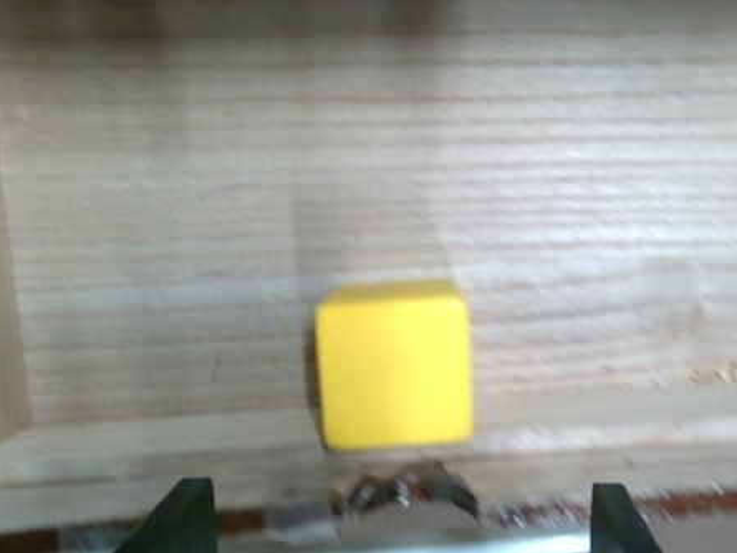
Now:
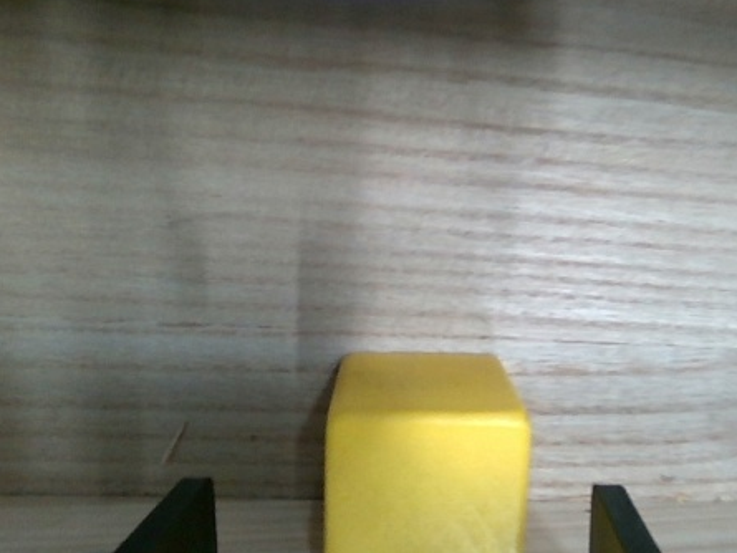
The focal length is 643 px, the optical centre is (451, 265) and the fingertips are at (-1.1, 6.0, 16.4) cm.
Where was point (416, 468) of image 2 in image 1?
[384, 344]
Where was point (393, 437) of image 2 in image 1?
[363, 322]
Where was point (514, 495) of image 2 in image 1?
[461, 361]
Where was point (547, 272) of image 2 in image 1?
[490, 207]
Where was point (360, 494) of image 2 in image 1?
[345, 367]
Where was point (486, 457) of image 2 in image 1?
[435, 332]
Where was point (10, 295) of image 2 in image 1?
[85, 261]
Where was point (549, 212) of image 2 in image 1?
[486, 160]
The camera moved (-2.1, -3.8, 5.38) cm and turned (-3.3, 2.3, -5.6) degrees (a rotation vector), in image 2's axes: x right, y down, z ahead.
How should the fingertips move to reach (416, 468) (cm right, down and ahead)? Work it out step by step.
Same point in image 1: (384, 344)
Lens distortion: small
Without the rotation = (384, 344) rotated by (3.3, -2.3, 5.6) degrees = (353, 299)
Disparity in y = 299 − 468 = -169 px
Pixels from centre = 299 − 265 = 34 px
Depth = (focal length × move down − pixels from centre × move ahead) ÷ disparity = (643 × (-3.8) − 34 × 5.38) ÷ (-169) = (-2443.4 − 182.92) ÷ (-169) = -2626.32 ÷ (-169) = 15.5 cm
Right of the camera = (x − centre x) × depth ÷ focal length = (416 − 451) × 15.5 ÷ 643 = -0.8 cm
Down from the camera = (y − centre y) × depth ÷ focal length = (468 − 265) × 15.5 ÷ 643 = 4.9 cm
Offset = (right, down, depth) − fingertips = (-0.8, 4.9, 15.5) − (-1.1, 6.0, 16.4) = (0.3, -1.1, -0.9) cm
Is that point where the fingertips would close? maybe
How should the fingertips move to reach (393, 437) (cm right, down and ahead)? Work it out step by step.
Same point in image 1: (363, 322)
Lens distortion: small
Without the rotation = (363, 322) rotated by (3.3, -2.3, 5.6) degrees = (334, 275)
Disparity in y = 275 − 437 = -162 px
Pixels from centre = 275 − 265 = 10 px
Depth = (focal length × move down − pixels from centre × move ahead) ÷ disparity = (643 × (-3.8) − 10 × 5.38) ÷ (-162) = (-2443.4 − 53.8) ÷ (-162) = -2497.2 ÷ (-162) = 15.4 cm
Right of the camera = (x − centre x) × depth ÷ focal length = (393 − 451) × 15.4 ÷ 643 = -1.4 cm
Down from the camera = (y − centre y) × depth ÷ focal length = (437 − 265) × 15.4 ÷ 643 = 4.1 cm
Offset = (right, down, depth) − fingertips = (-1.4, 4.1, 15.4) − (-1.1, 6.0, 16.4) = (-0.3, -1.9, -1.0) cm
Is that point where the fingertips would close? no
